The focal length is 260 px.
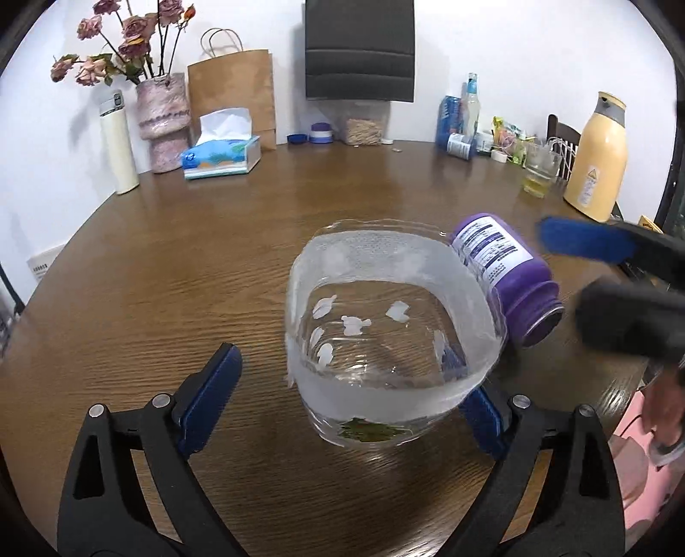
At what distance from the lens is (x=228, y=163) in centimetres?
41.4

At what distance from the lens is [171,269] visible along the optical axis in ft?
0.741

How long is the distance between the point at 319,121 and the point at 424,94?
0.340 metres

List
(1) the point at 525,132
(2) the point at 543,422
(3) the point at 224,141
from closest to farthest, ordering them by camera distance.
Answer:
1. (2) the point at 543,422
2. (3) the point at 224,141
3. (1) the point at 525,132

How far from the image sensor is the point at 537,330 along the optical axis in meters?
0.130

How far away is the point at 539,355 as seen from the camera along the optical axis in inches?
5.99

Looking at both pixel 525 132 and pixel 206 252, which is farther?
pixel 525 132

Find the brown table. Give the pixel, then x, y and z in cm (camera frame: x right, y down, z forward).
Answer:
[192,266], at (-14.5, -0.6, 23.0)

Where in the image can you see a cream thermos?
[117,146]

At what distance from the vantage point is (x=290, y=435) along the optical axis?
11.9cm

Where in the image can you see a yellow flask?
(597,159)

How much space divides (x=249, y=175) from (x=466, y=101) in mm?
713

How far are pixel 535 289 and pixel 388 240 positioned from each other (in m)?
0.105

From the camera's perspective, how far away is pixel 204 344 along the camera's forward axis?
0.162m

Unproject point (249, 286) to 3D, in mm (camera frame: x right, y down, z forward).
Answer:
(-76, 12, 210)

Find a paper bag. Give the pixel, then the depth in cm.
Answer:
[233, 90], 47.3 cm

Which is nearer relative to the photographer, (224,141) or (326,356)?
(326,356)

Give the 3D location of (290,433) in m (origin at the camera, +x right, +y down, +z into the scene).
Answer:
(-0.026, 0.086, 0.120)

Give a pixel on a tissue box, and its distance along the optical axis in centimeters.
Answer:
(222, 157), 40.4 centimeters

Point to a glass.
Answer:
(539, 172)

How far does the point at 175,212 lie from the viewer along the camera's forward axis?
326 mm

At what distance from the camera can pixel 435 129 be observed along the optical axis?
724mm

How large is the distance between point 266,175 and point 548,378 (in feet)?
1.560
